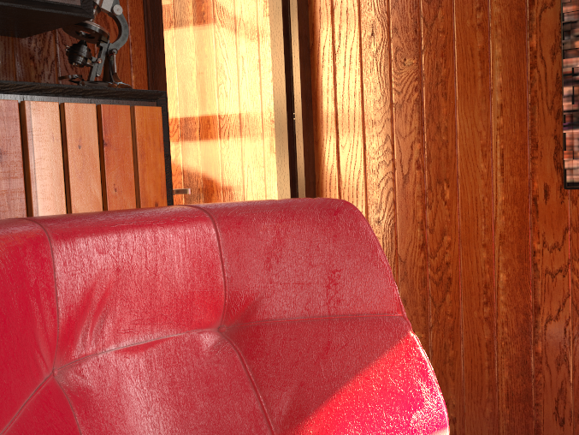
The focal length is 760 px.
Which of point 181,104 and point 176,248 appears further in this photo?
point 181,104

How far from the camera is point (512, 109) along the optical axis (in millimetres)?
2278

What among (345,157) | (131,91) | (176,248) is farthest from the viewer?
(345,157)

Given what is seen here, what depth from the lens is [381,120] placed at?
2.59m

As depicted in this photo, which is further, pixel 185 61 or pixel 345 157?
pixel 185 61

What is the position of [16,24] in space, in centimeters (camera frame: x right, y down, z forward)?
(-62, -44, 175)

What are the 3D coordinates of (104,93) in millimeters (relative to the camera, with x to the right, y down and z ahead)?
(-424, -283, 1753)

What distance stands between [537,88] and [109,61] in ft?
4.00

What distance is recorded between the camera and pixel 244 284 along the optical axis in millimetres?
963

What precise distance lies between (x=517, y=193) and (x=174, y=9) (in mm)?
1549

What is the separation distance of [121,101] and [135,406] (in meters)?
1.07

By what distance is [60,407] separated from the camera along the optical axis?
734 mm

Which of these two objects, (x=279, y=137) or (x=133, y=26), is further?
(x=279, y=137)

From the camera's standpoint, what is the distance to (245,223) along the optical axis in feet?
3.18

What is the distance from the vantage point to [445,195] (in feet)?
8.03

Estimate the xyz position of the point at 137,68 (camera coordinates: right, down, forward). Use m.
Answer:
(-0.44, -0.43, 2.19)

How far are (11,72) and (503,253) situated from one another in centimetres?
149

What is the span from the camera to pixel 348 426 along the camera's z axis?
0.93m

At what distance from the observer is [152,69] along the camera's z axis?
7.28 feet

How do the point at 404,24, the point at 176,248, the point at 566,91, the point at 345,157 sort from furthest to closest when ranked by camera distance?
the point at 345,157, the point at 404,24, the point at 566,91, the point at 176,248

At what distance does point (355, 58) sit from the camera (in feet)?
8.66

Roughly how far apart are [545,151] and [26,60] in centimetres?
146

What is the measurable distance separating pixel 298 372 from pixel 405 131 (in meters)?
1.69
